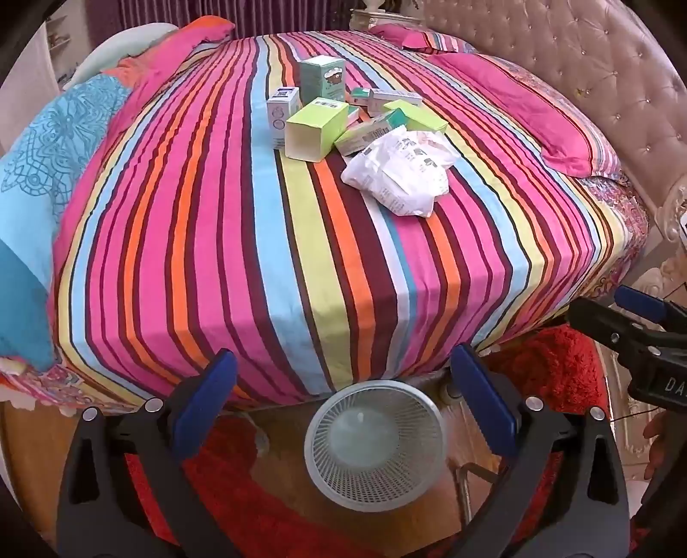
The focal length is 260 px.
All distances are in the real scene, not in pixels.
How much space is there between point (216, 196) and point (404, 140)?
21.0cm

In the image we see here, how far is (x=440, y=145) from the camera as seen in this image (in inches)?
10.05

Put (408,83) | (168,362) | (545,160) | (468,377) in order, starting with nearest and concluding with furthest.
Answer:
(468,377) → (168,362) → (545,160) → (408,83)

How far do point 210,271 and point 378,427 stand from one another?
0.551 metres

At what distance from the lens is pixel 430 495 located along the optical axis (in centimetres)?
48.0

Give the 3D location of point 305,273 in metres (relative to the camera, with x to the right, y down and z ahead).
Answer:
(-0.033, -0.005, 0.229)

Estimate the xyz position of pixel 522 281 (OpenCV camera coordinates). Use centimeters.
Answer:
(21.8, 0.3, 26.8)

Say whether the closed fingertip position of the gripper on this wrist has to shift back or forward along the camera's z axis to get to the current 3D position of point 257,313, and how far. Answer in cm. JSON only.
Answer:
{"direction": "forward", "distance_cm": 8.4}

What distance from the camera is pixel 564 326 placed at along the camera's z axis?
11.16 inches

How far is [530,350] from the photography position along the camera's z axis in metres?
0.314

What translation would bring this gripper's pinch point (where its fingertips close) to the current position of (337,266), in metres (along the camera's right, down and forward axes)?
(-0.005, -0.047, 0.104)

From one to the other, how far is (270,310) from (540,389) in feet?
1.129

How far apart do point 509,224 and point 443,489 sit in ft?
2.130

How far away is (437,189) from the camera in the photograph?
8.88 inches

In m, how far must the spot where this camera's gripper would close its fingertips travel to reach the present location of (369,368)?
0.221

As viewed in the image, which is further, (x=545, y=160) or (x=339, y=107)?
(x=545, y=160)

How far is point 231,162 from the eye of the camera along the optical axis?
0.291 m

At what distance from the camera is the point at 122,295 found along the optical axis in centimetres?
20.2

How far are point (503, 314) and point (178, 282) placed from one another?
0.402m

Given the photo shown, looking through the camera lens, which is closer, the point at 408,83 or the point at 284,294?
the point at 284,294

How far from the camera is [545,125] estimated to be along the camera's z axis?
401mm

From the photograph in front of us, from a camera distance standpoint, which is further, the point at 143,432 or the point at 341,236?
the point at 341,236

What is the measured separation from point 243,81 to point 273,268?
1.704ft

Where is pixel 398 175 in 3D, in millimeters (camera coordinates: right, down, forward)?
(53, -99, 235)

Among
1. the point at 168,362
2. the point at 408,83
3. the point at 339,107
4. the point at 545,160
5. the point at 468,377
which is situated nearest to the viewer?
the point at 468,377

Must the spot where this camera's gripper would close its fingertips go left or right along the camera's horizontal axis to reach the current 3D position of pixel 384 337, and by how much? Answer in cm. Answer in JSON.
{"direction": "right", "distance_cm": 4.3}

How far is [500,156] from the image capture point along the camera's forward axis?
1.164 ft
